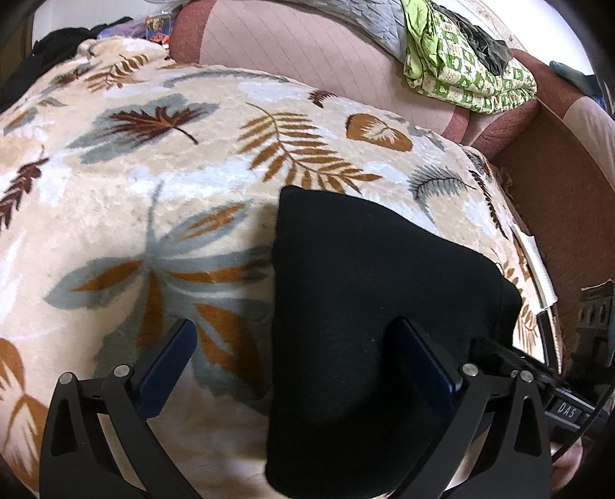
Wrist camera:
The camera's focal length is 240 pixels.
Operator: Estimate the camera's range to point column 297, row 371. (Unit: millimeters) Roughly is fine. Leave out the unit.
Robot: 86
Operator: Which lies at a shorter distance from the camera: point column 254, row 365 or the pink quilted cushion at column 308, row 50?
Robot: point column 254, row 365
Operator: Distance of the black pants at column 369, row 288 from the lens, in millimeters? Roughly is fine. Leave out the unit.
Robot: 104
